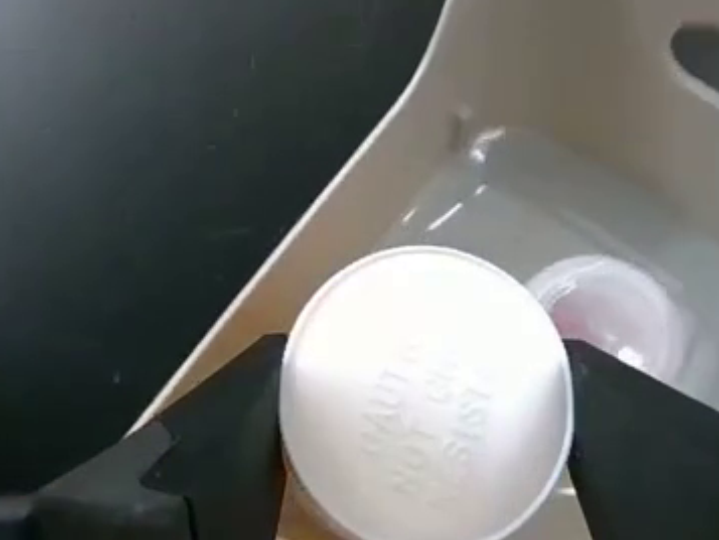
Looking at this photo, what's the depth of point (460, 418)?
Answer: 0.092 m.
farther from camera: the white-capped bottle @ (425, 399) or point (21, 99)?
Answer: Point (21, 99).
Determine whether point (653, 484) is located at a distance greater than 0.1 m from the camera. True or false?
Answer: False.
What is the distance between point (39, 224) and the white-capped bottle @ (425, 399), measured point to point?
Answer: 0.148 m.
